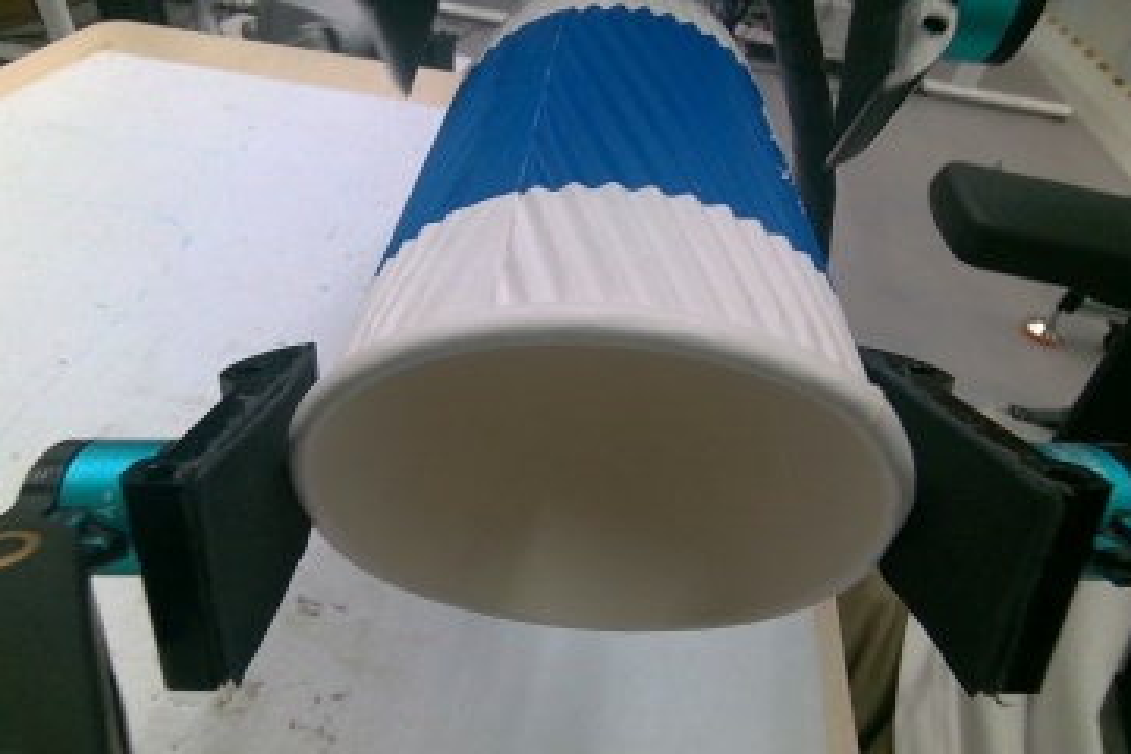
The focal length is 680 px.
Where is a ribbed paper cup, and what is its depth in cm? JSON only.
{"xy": [601, 450], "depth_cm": 8.0}
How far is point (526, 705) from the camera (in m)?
0.201
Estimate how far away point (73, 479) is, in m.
0.080
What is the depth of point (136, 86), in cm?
47.9
